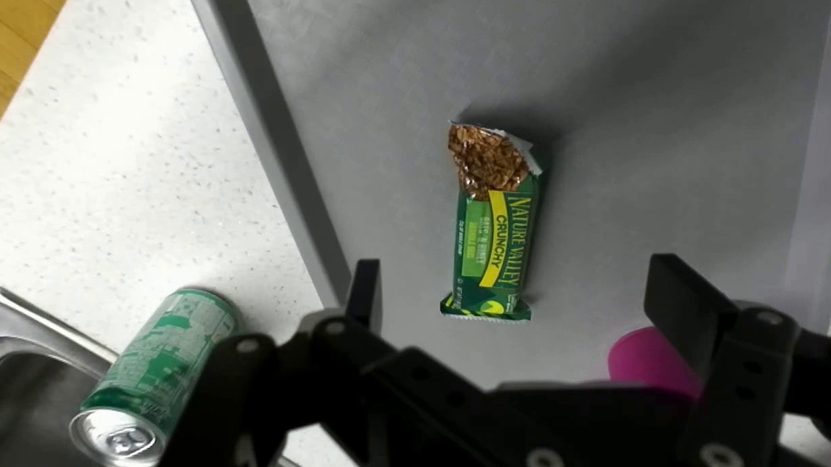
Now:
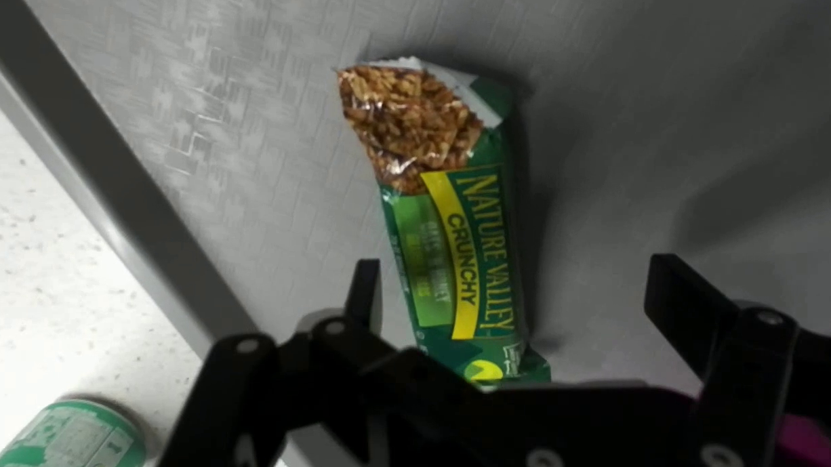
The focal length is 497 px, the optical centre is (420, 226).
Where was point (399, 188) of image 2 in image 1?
[474, 195]
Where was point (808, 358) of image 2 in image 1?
on the gripper
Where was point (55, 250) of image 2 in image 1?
[218, 188]
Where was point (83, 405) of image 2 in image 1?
[204, 294]
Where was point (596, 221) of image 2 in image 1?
[577, 229]
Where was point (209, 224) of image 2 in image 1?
[335, 191]
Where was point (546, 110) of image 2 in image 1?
[564, 162]
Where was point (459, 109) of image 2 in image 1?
[516, 157]
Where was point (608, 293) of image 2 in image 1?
[575, 272]
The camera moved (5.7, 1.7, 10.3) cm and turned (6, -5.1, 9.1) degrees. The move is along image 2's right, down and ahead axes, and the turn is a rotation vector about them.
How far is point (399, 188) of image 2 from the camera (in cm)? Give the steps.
In image 1: (474, 195)
Lens distortion: small
With the camera's turn undone = (474, 195) rotated by (-6, 5.1, -9.1) degrees = (517, 235)
Disparity in x = 517 - 399 = 118 px
Pixels from centre = 517 - 420 = 97 px
Depth = (focal length · move right - pixels from centre · move ahead) / disparity = (497 · 5.7 - 97 · 10.3) / 118 = (2832.9 - 999.1) / 118 = 1833.8 / 118 = 15.5 cm
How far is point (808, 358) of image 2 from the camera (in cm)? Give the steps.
In image 1: it moves with the camera, so can't triangulate
Depth by eye ≈ 11.2 cm
